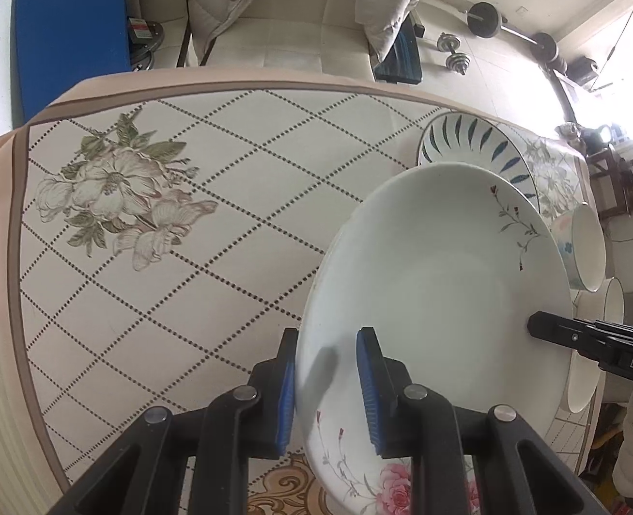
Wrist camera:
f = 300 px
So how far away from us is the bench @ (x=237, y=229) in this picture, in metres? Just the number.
0.233
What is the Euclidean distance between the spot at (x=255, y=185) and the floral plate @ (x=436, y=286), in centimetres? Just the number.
16.4
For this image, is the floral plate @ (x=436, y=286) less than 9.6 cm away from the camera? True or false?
false
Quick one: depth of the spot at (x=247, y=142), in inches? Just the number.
9.5
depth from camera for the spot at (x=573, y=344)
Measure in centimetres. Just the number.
12.7
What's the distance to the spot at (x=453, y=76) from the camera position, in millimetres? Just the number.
1253
